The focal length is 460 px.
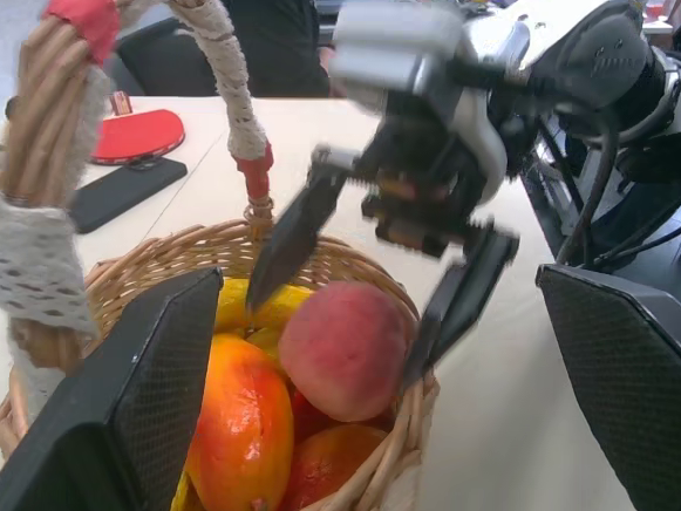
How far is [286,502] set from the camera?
0.196 m

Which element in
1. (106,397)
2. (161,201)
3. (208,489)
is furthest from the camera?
(161,201)

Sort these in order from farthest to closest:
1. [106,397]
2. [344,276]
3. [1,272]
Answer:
[344,276] → [1,272] → [106,397]

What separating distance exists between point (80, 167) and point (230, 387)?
12.2 centimetres

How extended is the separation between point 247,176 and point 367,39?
4.03 inches

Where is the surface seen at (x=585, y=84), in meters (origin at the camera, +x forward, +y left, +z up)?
(0.245, -0.130, 0.091)

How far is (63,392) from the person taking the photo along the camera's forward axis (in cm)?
6.0

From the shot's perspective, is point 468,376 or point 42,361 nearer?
point 42,361

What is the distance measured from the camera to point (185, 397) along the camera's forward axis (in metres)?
0.077

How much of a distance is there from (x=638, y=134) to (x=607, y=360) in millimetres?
270

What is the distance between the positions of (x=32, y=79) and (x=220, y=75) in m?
0.091

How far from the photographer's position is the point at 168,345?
0.231ft

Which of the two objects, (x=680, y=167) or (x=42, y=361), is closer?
(x=42, y=361)

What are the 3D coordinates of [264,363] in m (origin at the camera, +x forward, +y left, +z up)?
(0.227, 0.037, -0.053)

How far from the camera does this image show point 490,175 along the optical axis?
0.186 metres

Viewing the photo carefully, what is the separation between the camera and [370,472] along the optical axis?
0.167 metres

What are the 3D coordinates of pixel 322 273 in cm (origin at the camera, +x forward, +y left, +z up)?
(29.5, 1.1, -1.1)

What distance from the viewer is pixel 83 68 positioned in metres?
0.112

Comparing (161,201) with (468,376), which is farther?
(161,201)

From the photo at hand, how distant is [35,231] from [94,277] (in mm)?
135

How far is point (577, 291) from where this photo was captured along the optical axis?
0.089m

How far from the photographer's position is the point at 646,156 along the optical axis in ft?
1.010

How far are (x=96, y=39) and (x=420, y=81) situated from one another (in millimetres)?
87
